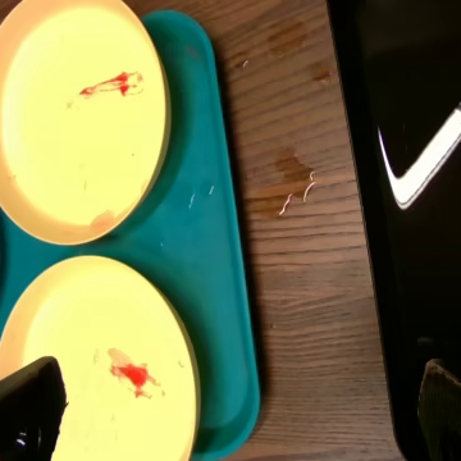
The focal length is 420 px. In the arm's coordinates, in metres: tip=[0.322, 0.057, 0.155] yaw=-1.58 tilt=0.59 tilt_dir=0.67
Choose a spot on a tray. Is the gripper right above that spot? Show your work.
Tray: at (176, 241)
Where the gripper would land: (347, 293)
Error right in the image ≈ -0.117 m
Error up in the image ≈ 0.029 m
Image right, in the arm's axes = (cos(yaw), sin(yaw)) = (cos(-1.58), sin(-1.58)) = (-0.009, -1.000)
Image up, in the arm's axes = (-sin(yaw), cos(yaw)) = (1.000, -0.009)
Move = error right * image right + error up * image up = -0.117 * (-0.009, -1.000) + 0.029 * (1.000, -0.009) = (0.030, 0.117) m
New position = tip + move = (0.322, 0.057) + (0.030, 0.117) = (0.352, 0.174) m
Distance to move = sqrt(0.030^2 + 0.117^2) = 0.121 m
Lined up (within 0.02 m)? 0.121 >= 0.02, so no
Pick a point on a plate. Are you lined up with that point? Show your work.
Plate: at (94, 318)
Where the gripper would land: (347, 293)
Error right in the image ≈ -0.183 m
Error up in the image ≈ -0.028 m
Image right, in the arm's axes = (cos(yaw), sin(yaw)) = (cos(-1.58), sin(-1.58)) = (-0.009, -1.000)
Image up, in the arm's axes = (-sin(yaw), cos(yaw)) = (1.000, -0.009)
Move = error right * image right + error up * image up = -0.183 * (-0.009, -1.000) + (-0.028) * (1.000, -0.009) = (-0.026, 0.183) m
New position = tip + move = (0.322, 0.057) + (-0.026, 0.183) = (0.296, 0.240) m
Distance to move = sqrt((-0.026)^2 + 0.183^2) = 0.185 m
Lined up (within 0.02 m)? 0.185 >= 0.02, so no
